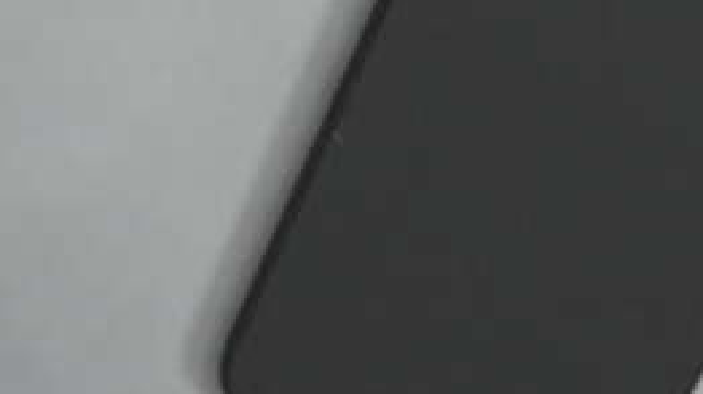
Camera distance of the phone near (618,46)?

22.7 cm

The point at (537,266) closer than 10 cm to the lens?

no

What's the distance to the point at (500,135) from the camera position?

23.3 cm

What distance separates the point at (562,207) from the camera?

23.7 cm

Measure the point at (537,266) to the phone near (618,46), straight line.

3.9 cm

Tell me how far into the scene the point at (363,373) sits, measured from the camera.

24.8 cm

